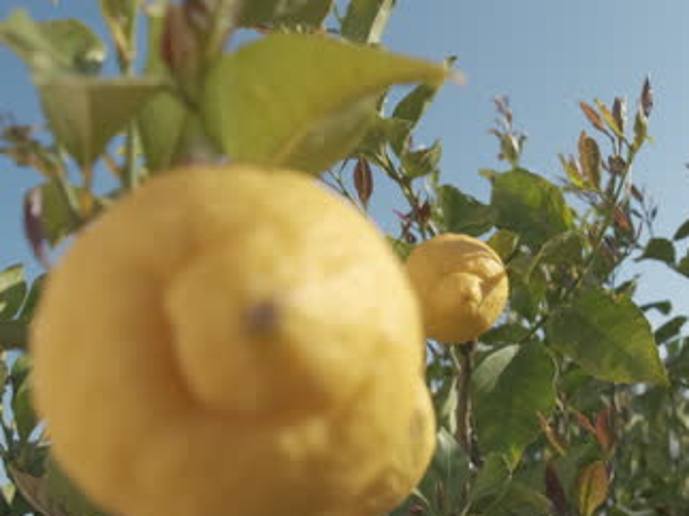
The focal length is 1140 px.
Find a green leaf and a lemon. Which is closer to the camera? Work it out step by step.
Green leaf: pixel (301, 99), depth ≈ 23.3 cm
Lemon: pixel (235, 359), depth ≈ 20.0 cm
Depths: 20.0 < 23.3
Answer: lemon
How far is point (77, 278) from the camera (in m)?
0.206
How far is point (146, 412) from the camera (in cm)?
20.4
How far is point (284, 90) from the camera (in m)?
0.231
